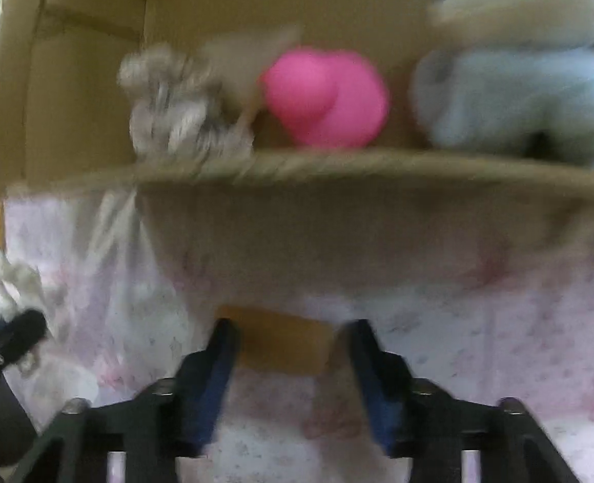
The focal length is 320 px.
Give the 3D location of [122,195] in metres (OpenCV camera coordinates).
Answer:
(-0.105, -0.028, 0.167)

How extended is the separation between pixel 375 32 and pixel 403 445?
0.157m

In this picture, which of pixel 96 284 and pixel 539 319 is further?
pixel 96 284

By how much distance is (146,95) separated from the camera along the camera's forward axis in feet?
0.420

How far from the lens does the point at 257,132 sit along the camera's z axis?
140 millimetres

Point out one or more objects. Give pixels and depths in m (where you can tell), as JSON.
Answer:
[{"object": "pink toy", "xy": [326, 97], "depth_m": 0.103}, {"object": "box", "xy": [347, 169]}, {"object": "small tan block", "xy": [280, 342], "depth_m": 0.121}]

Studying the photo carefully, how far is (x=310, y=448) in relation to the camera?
11.4 centimetres

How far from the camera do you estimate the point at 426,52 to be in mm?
113

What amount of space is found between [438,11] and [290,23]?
79 millimetres

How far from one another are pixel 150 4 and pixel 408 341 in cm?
24.5

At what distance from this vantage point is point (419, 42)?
0.371 ft

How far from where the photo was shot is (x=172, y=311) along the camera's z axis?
14.4cm

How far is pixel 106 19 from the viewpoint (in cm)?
12.6

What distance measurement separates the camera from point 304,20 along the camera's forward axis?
12.6cm

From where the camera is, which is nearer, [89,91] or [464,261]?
[464,261]

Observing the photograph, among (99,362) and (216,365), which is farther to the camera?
(99,362)

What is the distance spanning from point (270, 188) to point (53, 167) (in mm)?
107

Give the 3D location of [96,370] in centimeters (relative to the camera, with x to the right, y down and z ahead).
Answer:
(-12.5, 8.0, 15.6)
